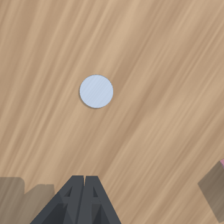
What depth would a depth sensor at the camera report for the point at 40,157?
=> 15.5 centimetres
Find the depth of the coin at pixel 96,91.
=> 14.1 centimetres
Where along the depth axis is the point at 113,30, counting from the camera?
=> 13.4 centimetres
